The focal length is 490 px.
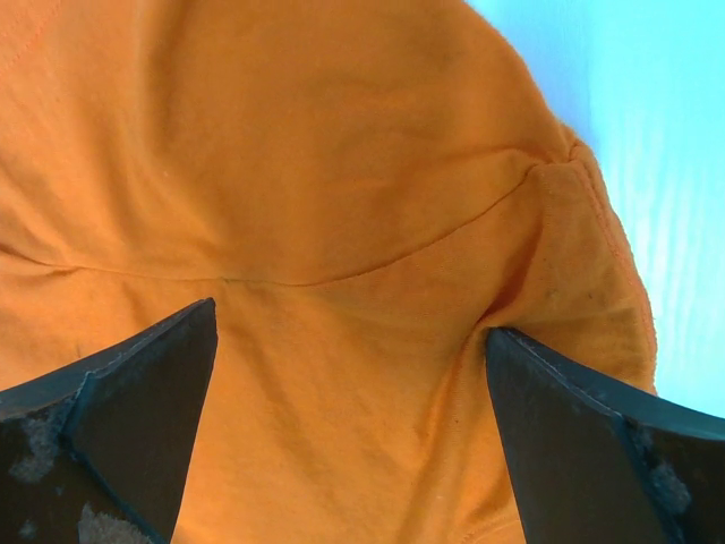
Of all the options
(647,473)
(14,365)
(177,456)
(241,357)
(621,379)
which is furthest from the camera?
(14,365)

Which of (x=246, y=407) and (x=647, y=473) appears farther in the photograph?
(x=246, y=407)

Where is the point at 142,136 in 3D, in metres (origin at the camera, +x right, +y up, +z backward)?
(-0.068, 0.042, -0.150)

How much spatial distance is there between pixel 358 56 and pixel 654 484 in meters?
0.12

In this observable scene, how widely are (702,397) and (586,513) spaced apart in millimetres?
90

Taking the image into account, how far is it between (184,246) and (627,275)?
0.14 metres

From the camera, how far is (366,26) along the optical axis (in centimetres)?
12.8

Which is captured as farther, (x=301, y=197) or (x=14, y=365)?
(x=14, y=365)

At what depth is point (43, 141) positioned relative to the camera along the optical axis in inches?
6.47

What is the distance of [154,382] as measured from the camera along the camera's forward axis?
105 mm

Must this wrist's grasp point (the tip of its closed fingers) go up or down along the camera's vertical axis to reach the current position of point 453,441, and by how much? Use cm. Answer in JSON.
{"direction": "down", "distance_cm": 3.8}

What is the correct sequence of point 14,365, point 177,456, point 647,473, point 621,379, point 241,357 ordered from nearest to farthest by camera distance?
point 647,473
point 177,456
point 621,379
point 241,357
point 14,365

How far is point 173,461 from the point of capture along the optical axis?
0.380ft

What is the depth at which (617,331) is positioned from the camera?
0.14m

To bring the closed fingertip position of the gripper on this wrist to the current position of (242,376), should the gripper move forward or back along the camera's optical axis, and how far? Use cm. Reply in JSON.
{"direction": "forward", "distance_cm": 2.6}

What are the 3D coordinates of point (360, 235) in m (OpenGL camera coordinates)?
(-0.001, 0.011, -0.149)

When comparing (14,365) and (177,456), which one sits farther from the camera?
(14,365)

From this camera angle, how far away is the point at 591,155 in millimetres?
129

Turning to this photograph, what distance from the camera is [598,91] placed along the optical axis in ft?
0.42

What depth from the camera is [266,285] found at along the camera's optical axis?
162mm

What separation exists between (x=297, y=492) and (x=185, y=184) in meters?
0.12

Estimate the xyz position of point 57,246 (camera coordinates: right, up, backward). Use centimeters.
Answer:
(-11.2, 0.9, -17.7)

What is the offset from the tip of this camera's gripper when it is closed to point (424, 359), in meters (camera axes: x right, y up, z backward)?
(0.025, -0.010, -0.006)

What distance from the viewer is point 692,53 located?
0.12 metres

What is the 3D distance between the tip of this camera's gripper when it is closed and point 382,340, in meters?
0.01

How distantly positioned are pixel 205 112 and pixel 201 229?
1.44 inches

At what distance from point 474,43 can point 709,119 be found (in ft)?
0.20
